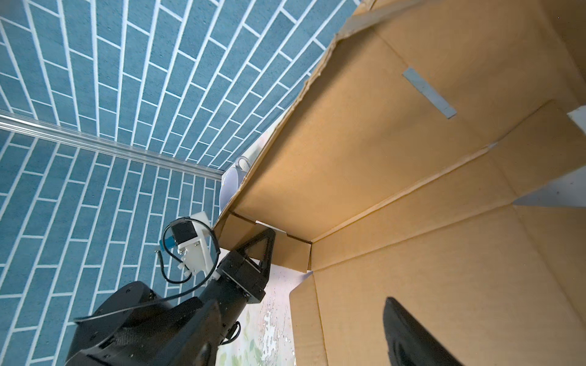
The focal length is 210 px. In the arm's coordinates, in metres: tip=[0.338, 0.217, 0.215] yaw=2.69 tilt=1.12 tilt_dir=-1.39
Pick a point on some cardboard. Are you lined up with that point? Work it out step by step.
Cardboard: pixel (411, 253)
Spot straight below the gripper: (439, 289)
Error right in the picture ≈ -0.021 m
Error up in the picture ≈ 0.033 m
Picture right, in the arm's axes = (cos(yaw), sin(yaw)) = (cos(2.69), sin(2.69)) = (-0.900, 0.436)
Picture up, in the arm's axes = (-sin(yaw), cos(yaw)) = (-0.436, -0.900)
Move = error right × picture right + error up × picture up = -0.021 × (-0.900, 0.436) + 0.033 × (-0.436, -0.900) = (0.005, -0.039) m
New position = tip + move = (0.338, 0.217) + (0.005, -0.039) = (0.343, 0.178) m
Distance to move = √(0.005² + (-0.039)²) = 0.039 m
Lined up (within 0.02 m)? 0.039 ≥ 0.02, so no
